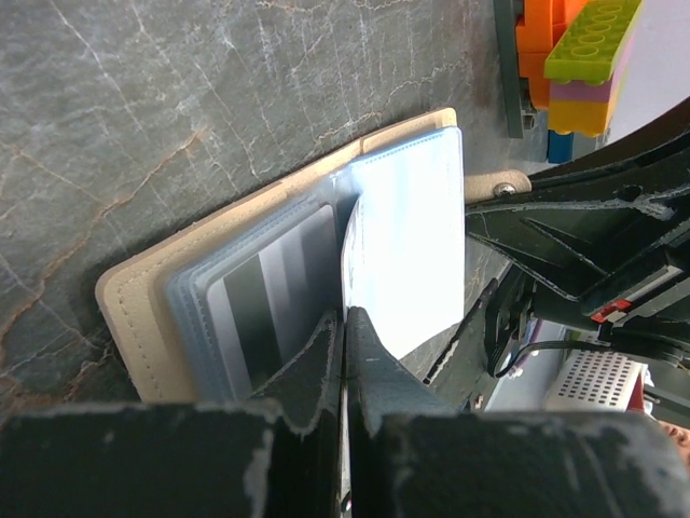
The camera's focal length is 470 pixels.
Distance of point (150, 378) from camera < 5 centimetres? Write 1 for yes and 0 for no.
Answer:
0
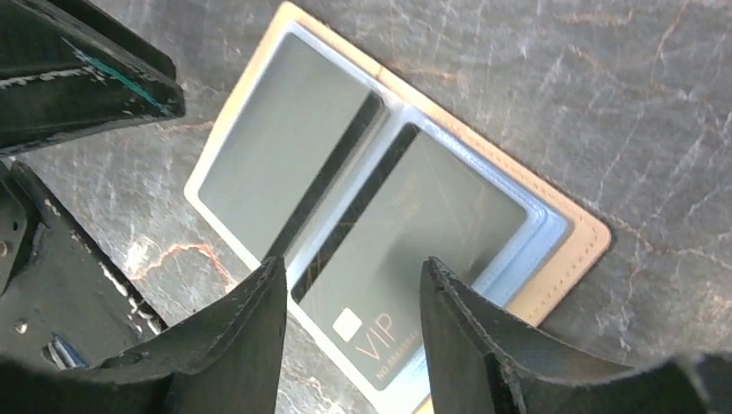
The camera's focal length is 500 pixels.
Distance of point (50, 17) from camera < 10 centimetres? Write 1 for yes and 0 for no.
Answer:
0
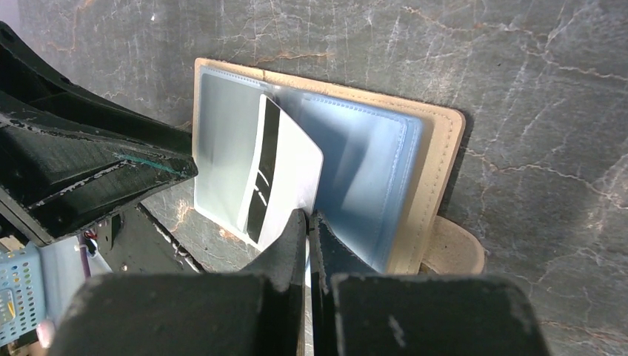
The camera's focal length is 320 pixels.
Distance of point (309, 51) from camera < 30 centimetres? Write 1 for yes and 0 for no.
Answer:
1
